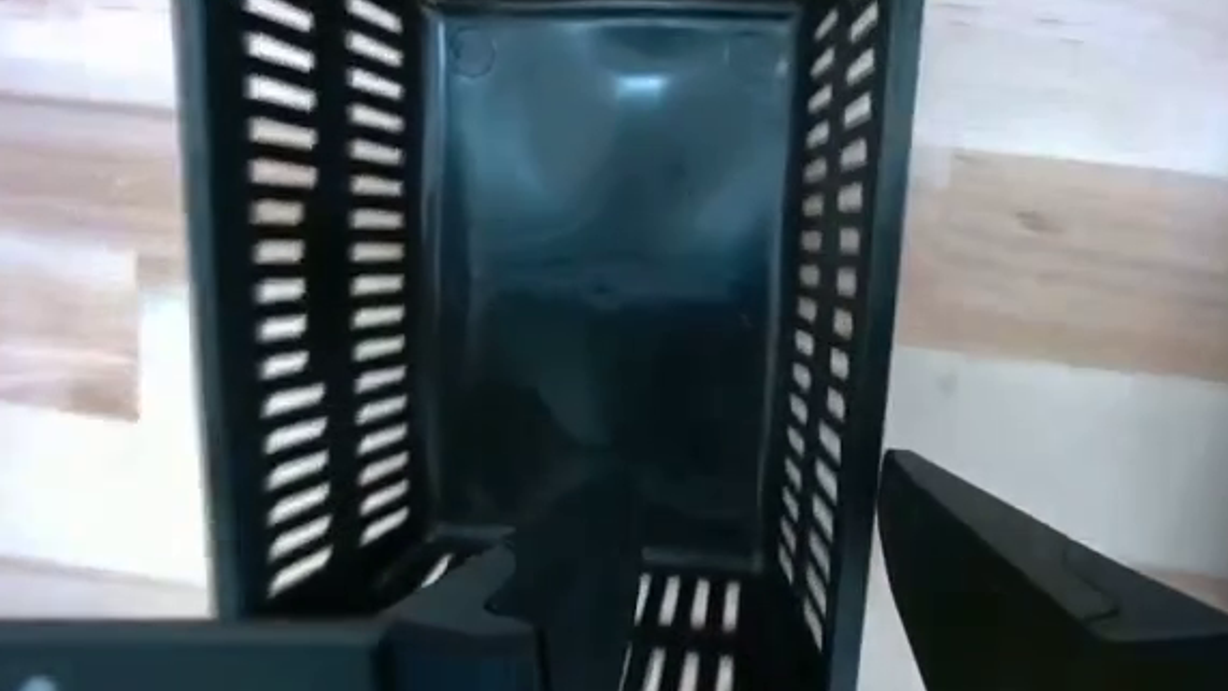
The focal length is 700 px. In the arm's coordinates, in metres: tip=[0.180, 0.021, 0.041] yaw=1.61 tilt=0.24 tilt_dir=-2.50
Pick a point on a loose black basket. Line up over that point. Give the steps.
Loose black basket: at (603, 252)
Going straight down, the gripper lands at: (774, 413)
Offset right in the picture ≈ -0.039 m
Offset up in the picture ≈ 0.036 m
Picture right, in the arm's axes = (cos(yaw), sin(yaw)) = (cos(1.61), sin(1.61)) = (-0.039, 0.999)
Picture up, in the arm's axes = (-sin(yaw), cos(yaw)) = (-0.999, -0.039)
Move = offset right × picture right + offset up × picture up = -0.039 × (-0.039, 0.999) + 0.036 × (-0.999, -0.039) = (-0.034, -0.040) m
New position = tip + move = (0.180, 0.021) + (-0.034, -0.040) = (0.146, -0.019) m
Distance to move = √((-0.034)² + (-0.040)²) = 0.052 m
Lined up before moving (within 0.02 m)? 0.052 ≥ 0.02, so no
